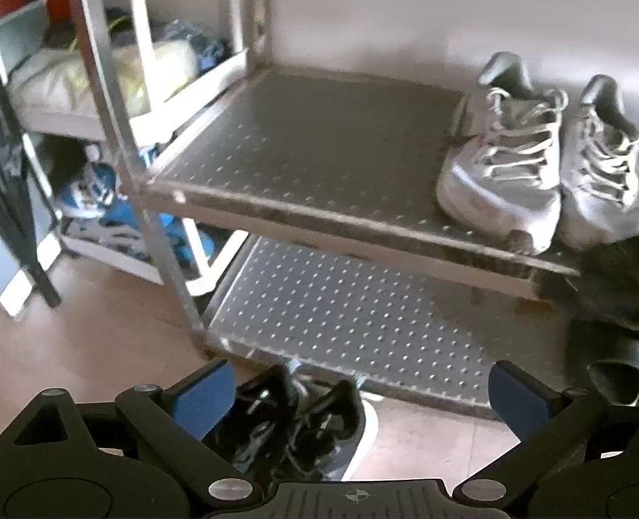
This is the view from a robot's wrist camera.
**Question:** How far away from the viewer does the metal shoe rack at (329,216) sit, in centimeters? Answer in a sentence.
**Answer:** In this image, the depth of the metal shoe rack at (329,216) is roughly 36.2 centimeters.

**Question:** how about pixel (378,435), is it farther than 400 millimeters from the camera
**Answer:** Yes.

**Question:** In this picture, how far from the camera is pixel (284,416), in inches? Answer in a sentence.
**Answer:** Pixel (284,416) is at a depth of 18.8 inches.

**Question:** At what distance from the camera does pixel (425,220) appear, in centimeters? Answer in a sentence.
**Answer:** Measured from the camera, pixel (425,220) is 35.6 centimeters away.

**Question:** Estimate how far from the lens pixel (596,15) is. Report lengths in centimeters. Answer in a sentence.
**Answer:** Along the camera's viewing axis, pixel (596,15) is 37.6 centimeters out.

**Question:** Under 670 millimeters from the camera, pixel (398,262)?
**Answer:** Yes.

